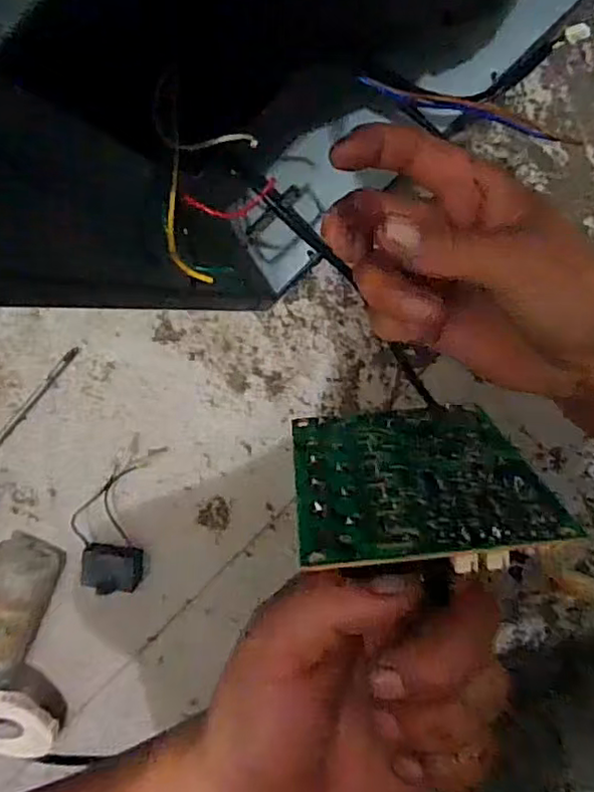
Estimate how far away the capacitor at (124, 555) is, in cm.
54.6
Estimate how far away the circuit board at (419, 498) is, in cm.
20.6
